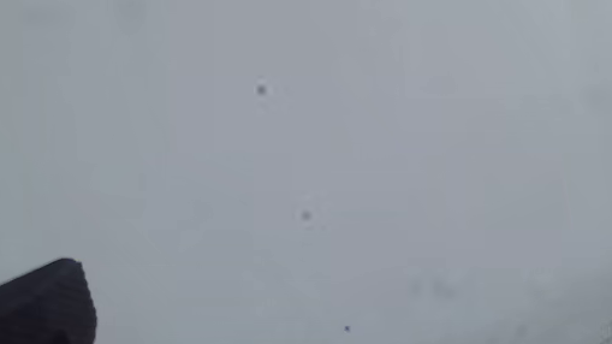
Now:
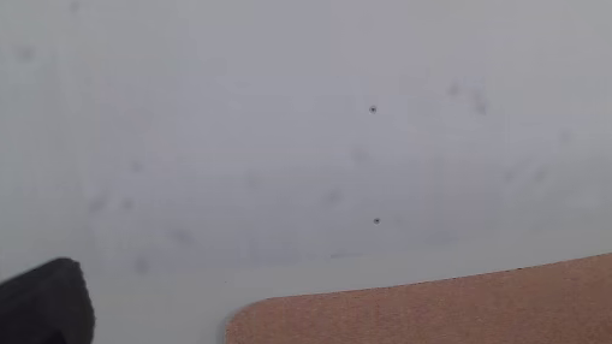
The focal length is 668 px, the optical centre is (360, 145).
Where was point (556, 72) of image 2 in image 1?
[502, 230]
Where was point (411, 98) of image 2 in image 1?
[375, 299]
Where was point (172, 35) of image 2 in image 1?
[141, 301]
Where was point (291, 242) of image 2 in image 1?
out of view
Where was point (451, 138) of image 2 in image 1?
[423, 323]
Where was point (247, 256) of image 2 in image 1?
out of view
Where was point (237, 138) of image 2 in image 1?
out of view
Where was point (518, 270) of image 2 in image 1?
out of view
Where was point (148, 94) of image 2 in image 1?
out of view
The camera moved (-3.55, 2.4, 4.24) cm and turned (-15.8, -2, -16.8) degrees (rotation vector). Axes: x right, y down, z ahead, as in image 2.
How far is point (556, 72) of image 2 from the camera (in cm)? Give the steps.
Same point in image 1: (502, 230)
Lens distortion: too large to triangulate
Depth ~ 76.3 cm
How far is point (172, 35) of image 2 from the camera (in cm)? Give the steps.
Same point in image 1: (141, 301)
Lens distortion: too large to triangulate
Depth ~ 68.2 cm
